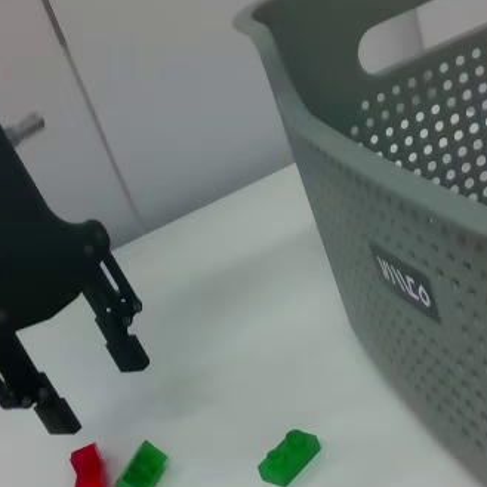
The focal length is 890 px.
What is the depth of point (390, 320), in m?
0.41
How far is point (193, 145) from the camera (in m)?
0.80
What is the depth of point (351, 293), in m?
0.48
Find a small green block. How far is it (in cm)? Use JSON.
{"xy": [284, 462], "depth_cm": 44.7}
